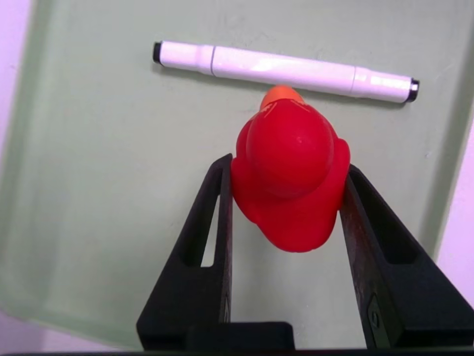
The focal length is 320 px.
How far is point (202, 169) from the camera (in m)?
0.20
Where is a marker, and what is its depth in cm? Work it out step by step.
Location: (223, 62)
Edge pixels: (153, 51), (418, 91)
Span in pixels = sqrt((418 - 153)**2 + (91 - 51)**2) = 268 px
Actual span ~ 14.9 cm
Depth = focal length * actual span / span in pixels = 320 * 14.9 / 268 = 17.8 cm
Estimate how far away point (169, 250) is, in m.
0.20
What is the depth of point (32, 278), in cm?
20.9
